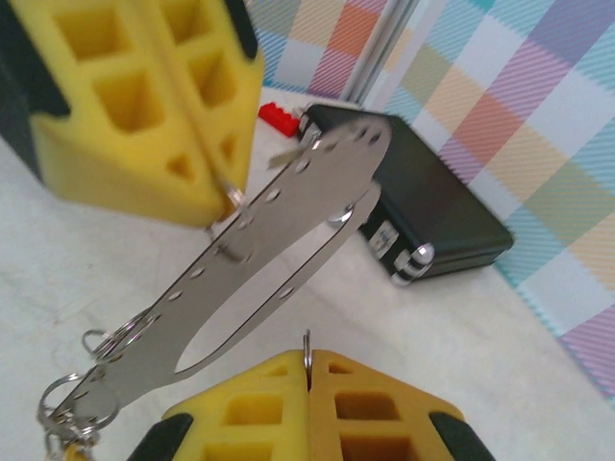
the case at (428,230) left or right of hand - Right.
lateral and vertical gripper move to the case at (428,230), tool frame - 0.140 m to the right, 0.117 m down.
